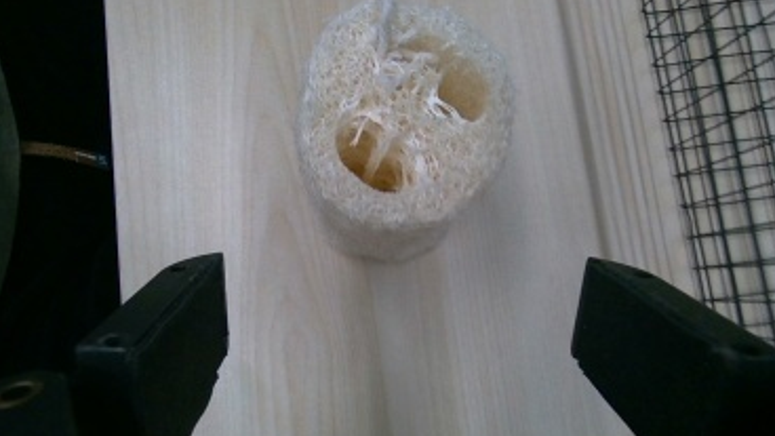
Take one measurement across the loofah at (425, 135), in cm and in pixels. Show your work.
Physical size: about 5.7 cm
Edge pixels: (299, 108), (504, 153)
Size in the image = sqrt((504 - 299)^2 + (153 - 108)^2) = 210 px
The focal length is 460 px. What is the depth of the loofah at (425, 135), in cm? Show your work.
Distance = focal length * physical size / size in the image = 460 * 5.7 / 210 = 12.5 cm
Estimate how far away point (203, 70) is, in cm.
20.5
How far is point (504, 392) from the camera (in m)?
0.189
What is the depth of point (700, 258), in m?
0.195
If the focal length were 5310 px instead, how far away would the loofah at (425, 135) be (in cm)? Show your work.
Distance = focal length * physical size / size in the image = 5310 * 5.7 / 210 = 144.1 cm
